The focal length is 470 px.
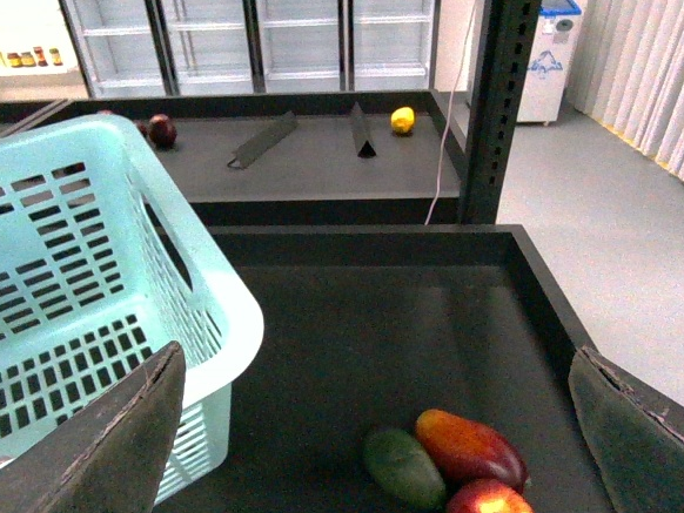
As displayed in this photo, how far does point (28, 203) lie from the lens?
389 mm

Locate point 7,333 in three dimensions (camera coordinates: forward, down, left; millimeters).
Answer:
(424, 71, 307)

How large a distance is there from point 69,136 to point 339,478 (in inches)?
16.27

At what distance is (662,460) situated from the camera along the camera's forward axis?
0.075m

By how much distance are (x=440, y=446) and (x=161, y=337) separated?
1.000 ft

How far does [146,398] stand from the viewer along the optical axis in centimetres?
8.0

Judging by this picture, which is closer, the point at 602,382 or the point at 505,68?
the point at 602,382

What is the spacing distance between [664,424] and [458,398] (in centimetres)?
54.1

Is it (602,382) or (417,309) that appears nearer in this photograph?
(602,382)

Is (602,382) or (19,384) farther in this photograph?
(19,384)

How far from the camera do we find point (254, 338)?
0.236 m

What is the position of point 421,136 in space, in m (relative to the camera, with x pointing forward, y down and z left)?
(1.346, -0.344, -0.228)

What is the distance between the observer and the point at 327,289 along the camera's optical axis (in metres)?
0.778

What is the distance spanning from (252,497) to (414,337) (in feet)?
1.024

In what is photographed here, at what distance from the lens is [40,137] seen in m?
0.358

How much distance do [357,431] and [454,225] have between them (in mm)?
412

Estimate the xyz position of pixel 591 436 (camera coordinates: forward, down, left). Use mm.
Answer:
(92, 36, -49)

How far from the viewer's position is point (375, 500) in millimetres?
472

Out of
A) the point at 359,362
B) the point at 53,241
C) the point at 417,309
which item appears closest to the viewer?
the point at 53,241

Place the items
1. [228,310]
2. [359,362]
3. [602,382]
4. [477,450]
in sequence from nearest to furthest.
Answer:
[602,382] < [228,310] < [477,450] < [359,362]

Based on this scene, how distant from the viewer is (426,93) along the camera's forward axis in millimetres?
1480

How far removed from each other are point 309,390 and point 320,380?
2.1cm

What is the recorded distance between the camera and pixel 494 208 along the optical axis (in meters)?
0.813
